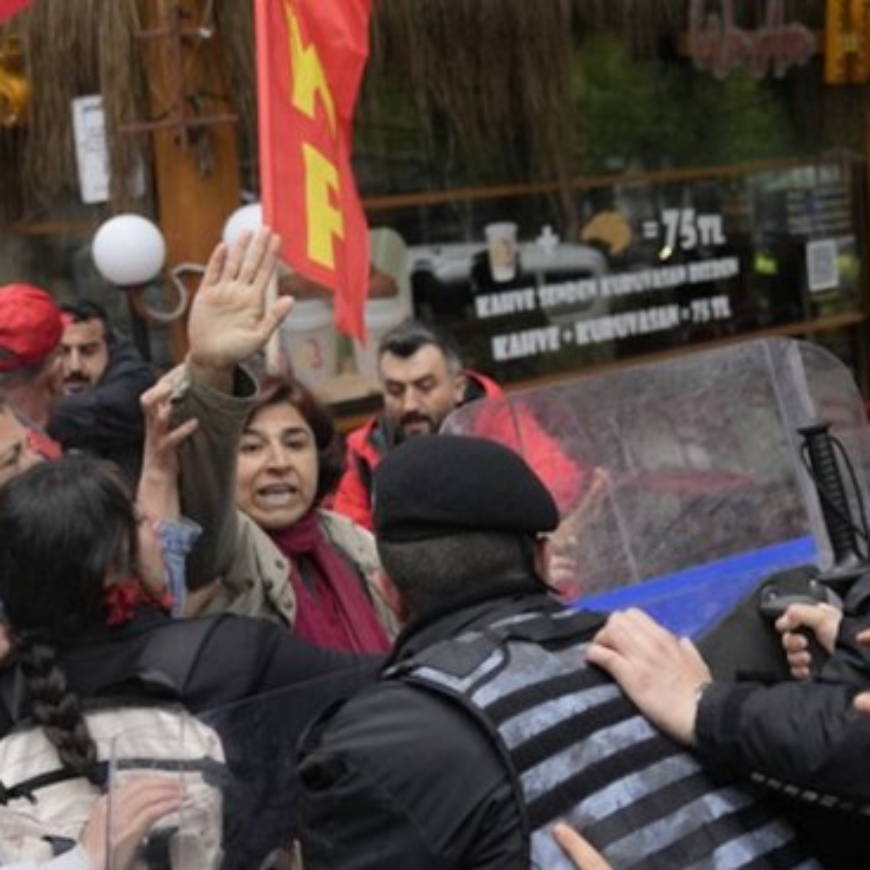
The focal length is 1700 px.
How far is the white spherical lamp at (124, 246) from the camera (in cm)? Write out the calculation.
Opposite edges: (90, 250), (166, 250)
Physical size ≈ 28.0 cm
Size in pixels = 166 - 90 = 76 px
Distance from the camera = focal length · physical size / size in pixels = 1700 · 28.0 / 76 = 626.3 cm
